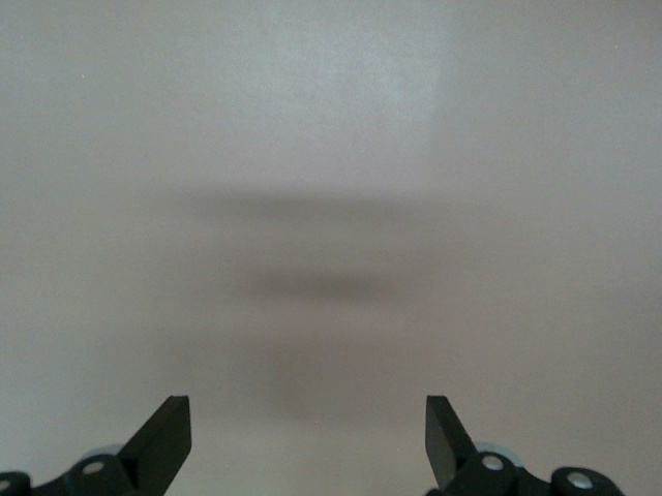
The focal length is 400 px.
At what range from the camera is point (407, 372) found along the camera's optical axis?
53.3 cm

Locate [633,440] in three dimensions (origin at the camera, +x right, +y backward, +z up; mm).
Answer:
(427, -568, -269)

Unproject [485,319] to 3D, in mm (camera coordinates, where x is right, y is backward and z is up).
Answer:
(194, -513, -86)

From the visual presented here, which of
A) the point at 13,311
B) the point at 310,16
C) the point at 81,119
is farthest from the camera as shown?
the point at 13,311

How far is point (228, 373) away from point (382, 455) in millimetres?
250

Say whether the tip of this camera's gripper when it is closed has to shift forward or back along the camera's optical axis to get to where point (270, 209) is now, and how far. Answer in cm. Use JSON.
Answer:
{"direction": "forward", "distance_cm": 30.6}

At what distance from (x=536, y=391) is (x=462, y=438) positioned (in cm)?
50.7

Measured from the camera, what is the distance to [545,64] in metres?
0.428

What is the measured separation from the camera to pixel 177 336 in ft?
1.692

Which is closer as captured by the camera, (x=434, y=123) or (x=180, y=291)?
(x=434, y=123)

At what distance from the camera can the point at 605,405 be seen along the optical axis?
55.1cm

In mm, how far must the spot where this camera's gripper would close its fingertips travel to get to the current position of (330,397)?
402

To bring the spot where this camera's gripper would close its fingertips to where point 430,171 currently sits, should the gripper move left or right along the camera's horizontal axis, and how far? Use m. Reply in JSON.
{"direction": "right", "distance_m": 0.121}

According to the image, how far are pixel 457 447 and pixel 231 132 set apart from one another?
411mm

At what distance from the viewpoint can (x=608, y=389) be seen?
0.544 m

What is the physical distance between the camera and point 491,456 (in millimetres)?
105

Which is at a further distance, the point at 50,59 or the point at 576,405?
the point at 576,405

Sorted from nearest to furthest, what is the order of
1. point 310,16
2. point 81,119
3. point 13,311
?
1. point 310,16
2. point 81,119
3. point 13,311

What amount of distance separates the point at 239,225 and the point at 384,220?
172 mm

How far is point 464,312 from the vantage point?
51.0 cm

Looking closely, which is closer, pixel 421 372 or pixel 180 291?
pixel 180 291

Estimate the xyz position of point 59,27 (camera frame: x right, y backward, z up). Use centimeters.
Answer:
(-28.6, -41.4, 23.5)

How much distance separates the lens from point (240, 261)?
19.21 inches

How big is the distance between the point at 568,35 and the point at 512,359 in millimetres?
387

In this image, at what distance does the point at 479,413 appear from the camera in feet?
1.814

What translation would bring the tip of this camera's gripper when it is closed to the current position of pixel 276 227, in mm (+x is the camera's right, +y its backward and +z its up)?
(-58, -312, 92)

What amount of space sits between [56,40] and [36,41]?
2.0cm
